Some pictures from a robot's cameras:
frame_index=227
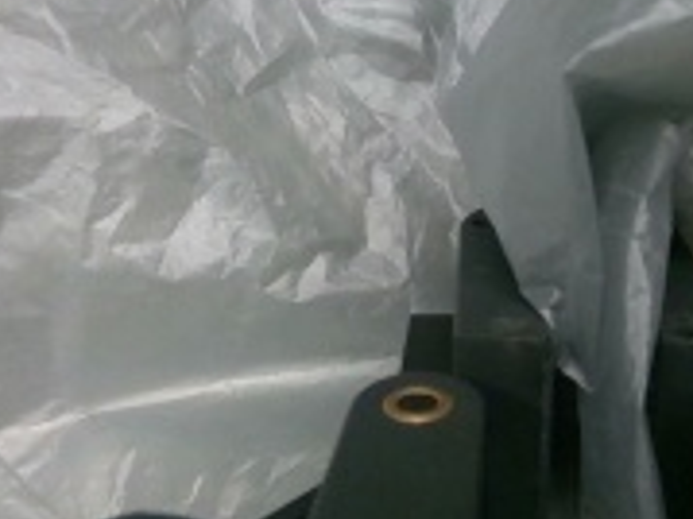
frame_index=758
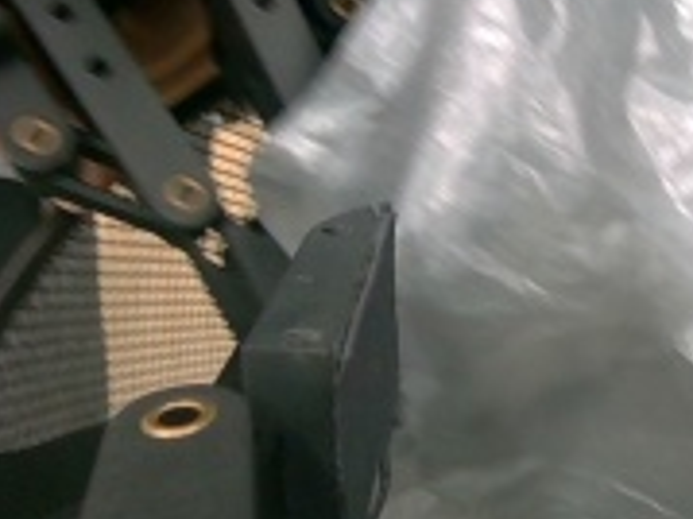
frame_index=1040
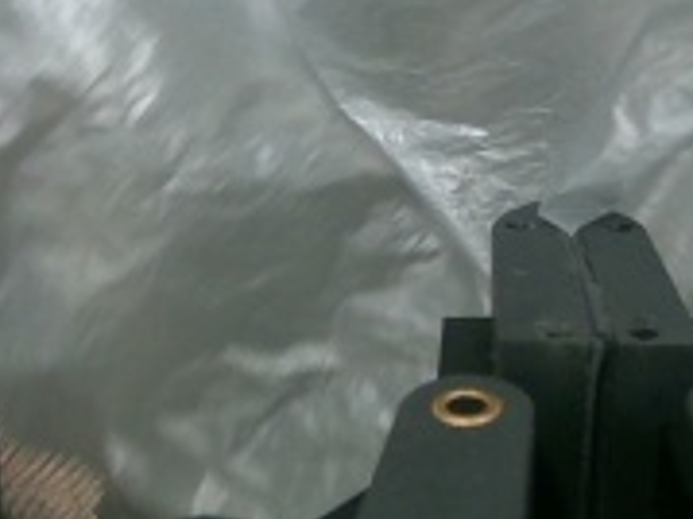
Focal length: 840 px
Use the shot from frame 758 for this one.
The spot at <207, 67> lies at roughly 7 inches from the camera.
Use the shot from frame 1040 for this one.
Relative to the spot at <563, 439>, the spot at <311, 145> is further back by 3 inches.
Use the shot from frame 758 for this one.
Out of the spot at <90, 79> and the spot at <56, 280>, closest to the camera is the spot at <90, 79>.
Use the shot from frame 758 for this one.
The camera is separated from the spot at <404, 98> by 5 inches.
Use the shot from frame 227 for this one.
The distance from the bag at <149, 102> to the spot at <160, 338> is 2 inches.
